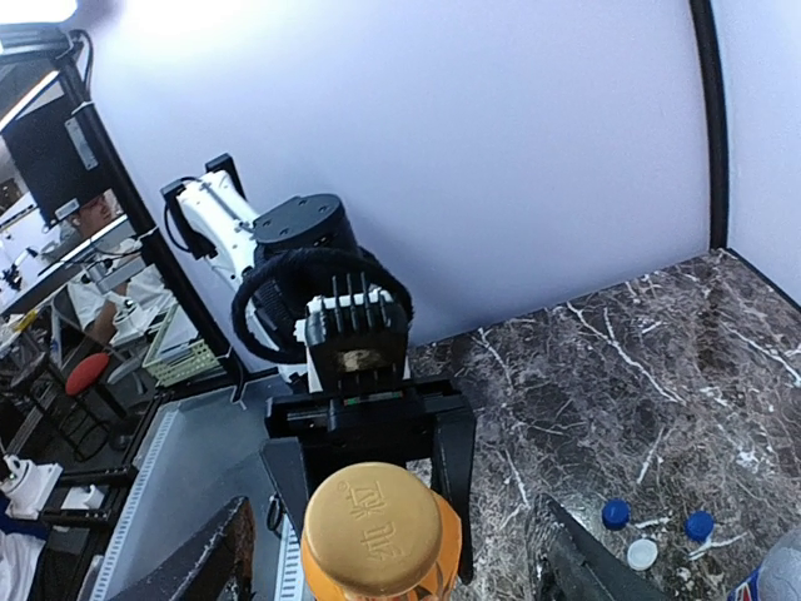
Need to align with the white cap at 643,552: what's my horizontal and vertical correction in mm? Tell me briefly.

Roughly 256 mm to the right and 282 mm down.

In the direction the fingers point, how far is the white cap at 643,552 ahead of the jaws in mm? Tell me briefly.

127 mm along the approach axis.

